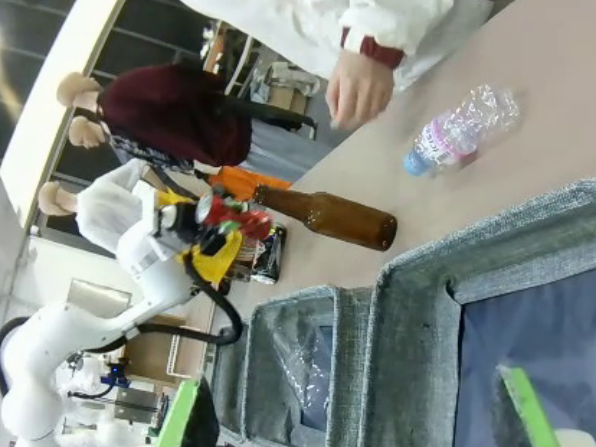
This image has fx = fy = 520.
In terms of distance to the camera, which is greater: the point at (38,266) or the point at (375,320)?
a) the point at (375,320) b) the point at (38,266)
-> b
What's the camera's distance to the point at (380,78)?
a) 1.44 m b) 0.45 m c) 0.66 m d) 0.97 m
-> c
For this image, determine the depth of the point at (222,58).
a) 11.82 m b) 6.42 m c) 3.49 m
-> c
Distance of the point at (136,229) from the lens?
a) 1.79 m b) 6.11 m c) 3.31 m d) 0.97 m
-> d
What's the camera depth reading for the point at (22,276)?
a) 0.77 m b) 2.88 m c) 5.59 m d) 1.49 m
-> c
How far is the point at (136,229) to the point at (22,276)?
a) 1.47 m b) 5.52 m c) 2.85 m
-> b
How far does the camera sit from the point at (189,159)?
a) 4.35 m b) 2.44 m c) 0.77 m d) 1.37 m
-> b
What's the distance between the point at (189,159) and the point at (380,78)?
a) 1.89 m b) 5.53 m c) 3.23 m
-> a
